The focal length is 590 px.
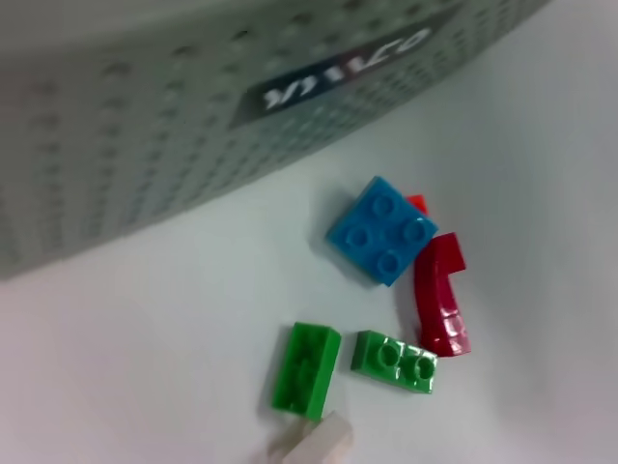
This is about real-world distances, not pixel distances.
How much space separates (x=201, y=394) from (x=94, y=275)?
53mm

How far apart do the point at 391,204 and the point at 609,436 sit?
14.6 centimetres

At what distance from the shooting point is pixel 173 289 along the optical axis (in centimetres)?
20.2

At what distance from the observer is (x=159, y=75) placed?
0.084m

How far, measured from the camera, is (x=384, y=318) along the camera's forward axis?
0.230m

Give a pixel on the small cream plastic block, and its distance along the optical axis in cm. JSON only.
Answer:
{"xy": [313, 444], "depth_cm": 19.4}

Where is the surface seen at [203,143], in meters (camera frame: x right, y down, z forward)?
(-0.021, -0.020, 0.124)

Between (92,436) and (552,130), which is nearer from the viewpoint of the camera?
(92,436)

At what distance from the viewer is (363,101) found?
171 mm

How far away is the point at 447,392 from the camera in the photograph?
0.233m

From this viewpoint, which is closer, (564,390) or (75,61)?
(75,61)

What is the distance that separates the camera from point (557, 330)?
0.852ft

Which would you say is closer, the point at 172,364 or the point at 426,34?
the point at 426,34

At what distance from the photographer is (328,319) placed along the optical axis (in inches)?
8.72

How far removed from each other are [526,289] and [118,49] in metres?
0.227

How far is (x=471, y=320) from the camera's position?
0.803 feet

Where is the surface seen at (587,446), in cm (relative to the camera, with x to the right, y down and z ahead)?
(12.1, 8.9, 25.2)
